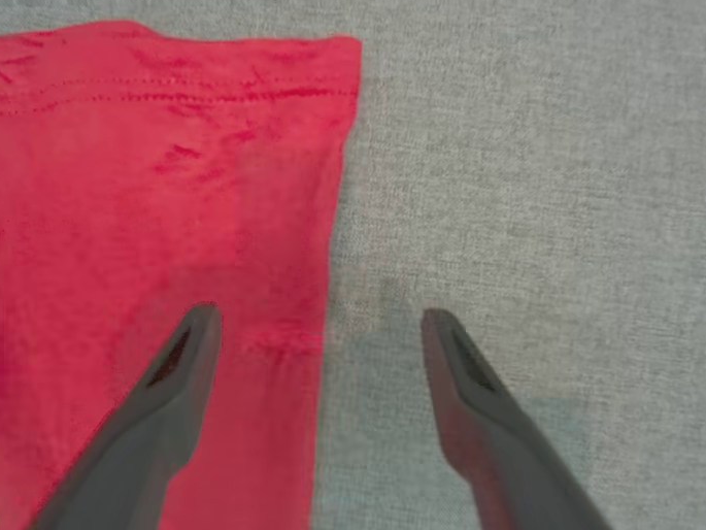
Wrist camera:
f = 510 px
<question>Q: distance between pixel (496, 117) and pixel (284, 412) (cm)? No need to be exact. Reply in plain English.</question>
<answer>Roughly 12 centimetres.</answer>
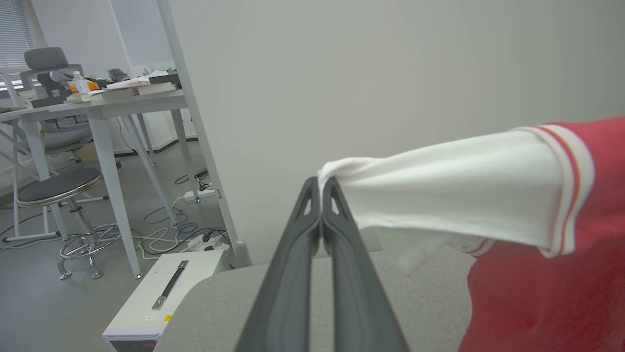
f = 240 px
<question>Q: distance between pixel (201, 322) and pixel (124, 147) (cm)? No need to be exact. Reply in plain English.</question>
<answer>Roughly 332 centimetres.</answer>
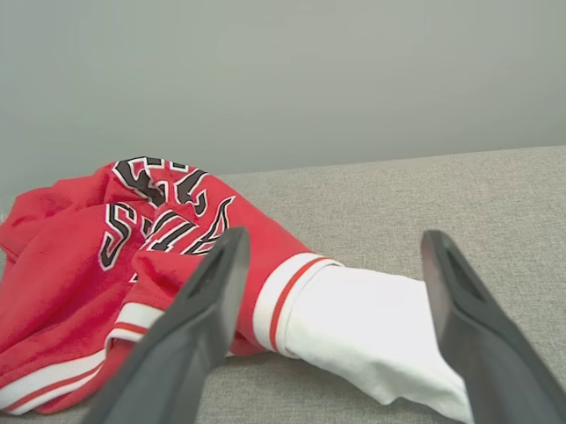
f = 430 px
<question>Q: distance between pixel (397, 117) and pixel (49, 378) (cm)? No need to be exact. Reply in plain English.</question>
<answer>Roughly 52 centimetres.</answer>
